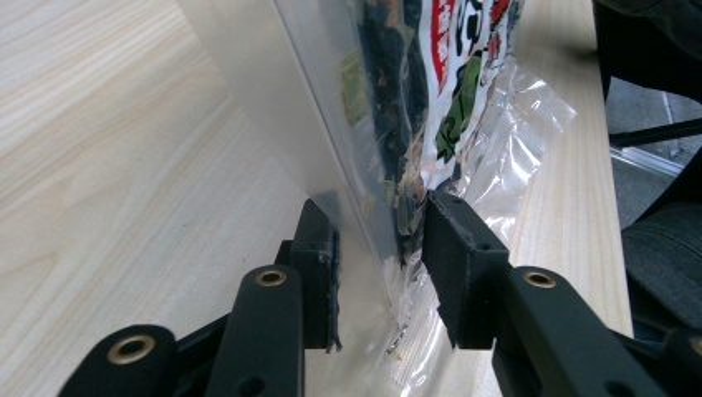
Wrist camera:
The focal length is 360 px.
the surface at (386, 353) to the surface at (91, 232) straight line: 13.0 cm
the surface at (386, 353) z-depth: 14.0 cm
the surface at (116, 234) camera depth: 14.9 cm
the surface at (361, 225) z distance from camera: 8.6 cm
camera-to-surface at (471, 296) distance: 7.8 cm
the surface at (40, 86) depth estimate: 18.6 cm
